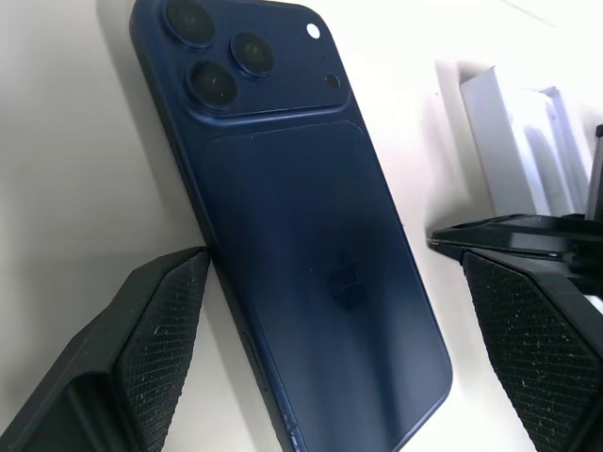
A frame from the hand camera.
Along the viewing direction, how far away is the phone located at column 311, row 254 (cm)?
about 10.9 centimetres
